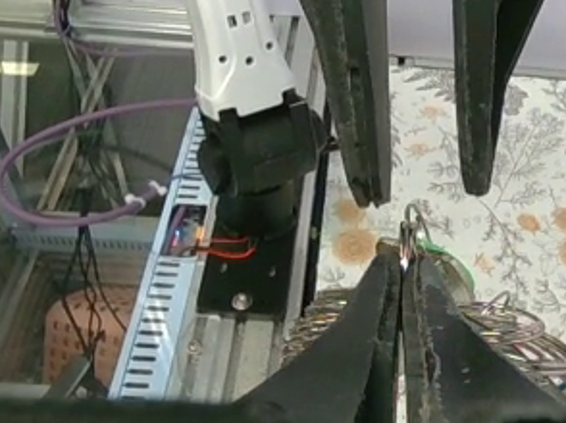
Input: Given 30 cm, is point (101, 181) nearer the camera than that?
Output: no
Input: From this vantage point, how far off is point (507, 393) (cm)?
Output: 7.9 cm
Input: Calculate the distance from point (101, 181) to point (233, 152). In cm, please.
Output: 21.5 cm
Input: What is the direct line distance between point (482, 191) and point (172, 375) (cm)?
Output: 46.2 cm
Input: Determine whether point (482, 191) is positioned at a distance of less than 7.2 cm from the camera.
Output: no
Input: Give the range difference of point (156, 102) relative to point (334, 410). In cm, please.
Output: 71.1 cm
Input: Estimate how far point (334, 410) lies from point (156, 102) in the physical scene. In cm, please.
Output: 73.4 cm
